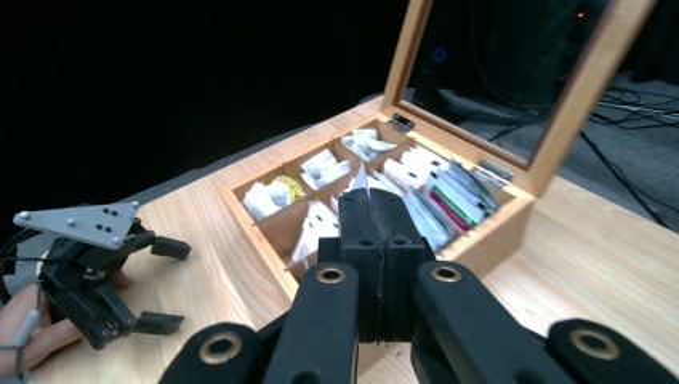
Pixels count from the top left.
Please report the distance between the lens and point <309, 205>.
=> approx. 36.3 cm
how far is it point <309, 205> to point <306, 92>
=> approx. 113.0 cm
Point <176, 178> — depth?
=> approx. 127.6 cm
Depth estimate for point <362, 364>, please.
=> approx. 28.5 cm
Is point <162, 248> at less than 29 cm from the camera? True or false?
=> false
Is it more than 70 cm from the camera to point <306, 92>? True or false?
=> true
